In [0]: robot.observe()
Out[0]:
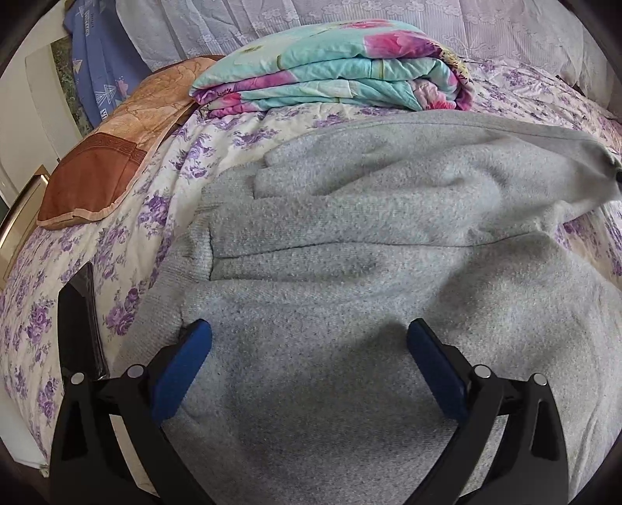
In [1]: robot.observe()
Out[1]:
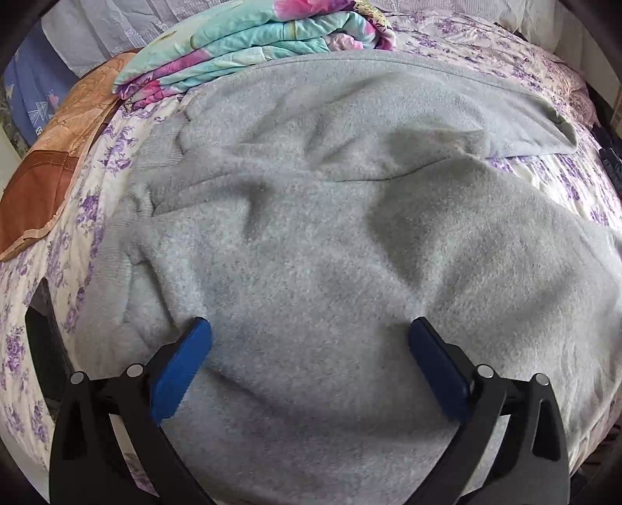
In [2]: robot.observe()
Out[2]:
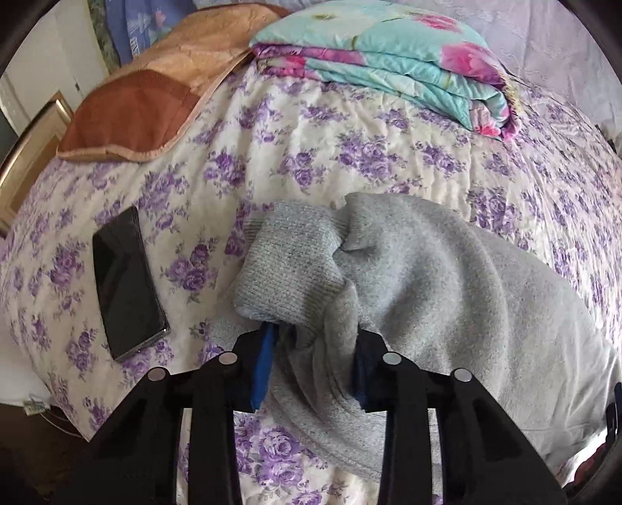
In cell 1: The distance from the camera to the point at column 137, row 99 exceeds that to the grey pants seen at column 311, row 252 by 0.137 metres.
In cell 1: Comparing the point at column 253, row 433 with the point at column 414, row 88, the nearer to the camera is the point at column 253, row 433.
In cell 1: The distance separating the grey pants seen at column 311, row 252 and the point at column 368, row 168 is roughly 0.072 metres.
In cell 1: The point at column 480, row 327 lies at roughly 0.093 metres from the camera.
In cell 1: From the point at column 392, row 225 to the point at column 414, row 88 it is 0.189 metres.
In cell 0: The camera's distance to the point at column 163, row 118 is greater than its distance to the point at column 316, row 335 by 0.192 metres.
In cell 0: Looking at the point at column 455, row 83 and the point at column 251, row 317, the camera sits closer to the point at column 251, row 317.
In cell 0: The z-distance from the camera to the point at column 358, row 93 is 0.267 metres.
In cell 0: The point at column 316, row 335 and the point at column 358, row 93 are 0.309 metres apart.
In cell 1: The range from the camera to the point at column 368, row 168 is 0.143 metres.
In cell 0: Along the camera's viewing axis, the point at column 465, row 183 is 0.111 metres out.
